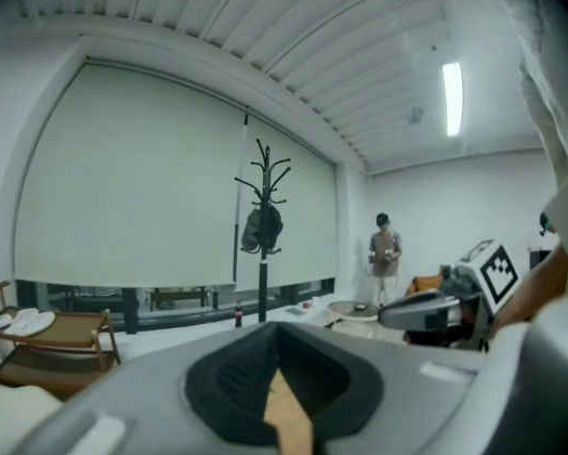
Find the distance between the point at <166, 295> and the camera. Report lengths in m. 1.083
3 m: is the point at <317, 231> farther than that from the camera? no
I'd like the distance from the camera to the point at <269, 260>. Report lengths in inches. 62.9
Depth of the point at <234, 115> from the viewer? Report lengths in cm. 144.9
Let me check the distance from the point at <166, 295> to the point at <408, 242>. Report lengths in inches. 138.0
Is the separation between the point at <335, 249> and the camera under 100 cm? no
